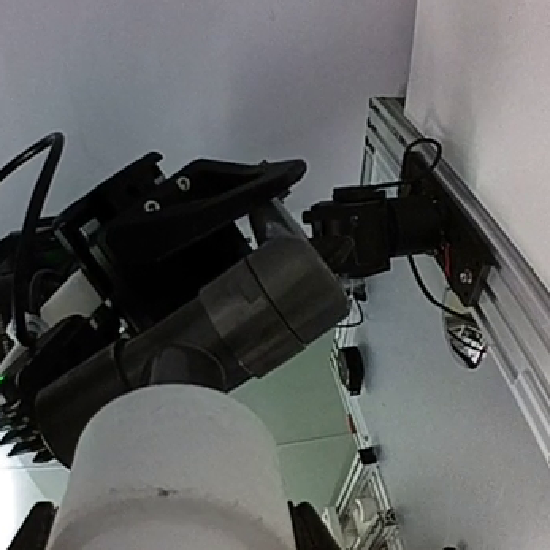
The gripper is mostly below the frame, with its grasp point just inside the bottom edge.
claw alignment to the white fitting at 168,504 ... left: 0.2 inches / up: 0.9 inches
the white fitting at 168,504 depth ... 2.9 inches
